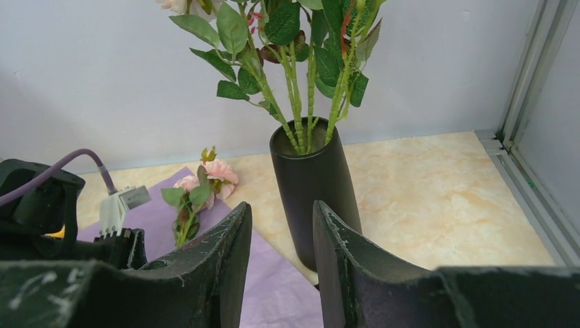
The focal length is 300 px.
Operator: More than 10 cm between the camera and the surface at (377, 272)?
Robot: no
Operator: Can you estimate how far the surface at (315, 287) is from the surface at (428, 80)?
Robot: 39.9 cm
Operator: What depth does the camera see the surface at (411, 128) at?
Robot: 58.6 cm
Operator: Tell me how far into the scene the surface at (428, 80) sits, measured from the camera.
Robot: 52.1 cm
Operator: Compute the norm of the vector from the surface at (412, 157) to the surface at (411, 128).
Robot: 7.2 cm
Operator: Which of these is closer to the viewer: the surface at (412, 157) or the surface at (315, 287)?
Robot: the surface at (315, 287)
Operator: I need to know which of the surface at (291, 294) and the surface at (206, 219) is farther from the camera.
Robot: the surface at (206, 219)
